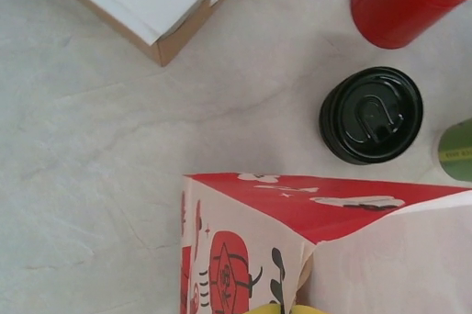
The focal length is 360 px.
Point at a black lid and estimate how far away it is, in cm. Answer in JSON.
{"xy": [371, 118], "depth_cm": 35.1}
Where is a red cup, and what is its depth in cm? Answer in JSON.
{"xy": [397, 2], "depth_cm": 33.0}
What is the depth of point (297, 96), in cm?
38.1
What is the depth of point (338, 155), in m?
0.37
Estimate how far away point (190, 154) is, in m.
0.35
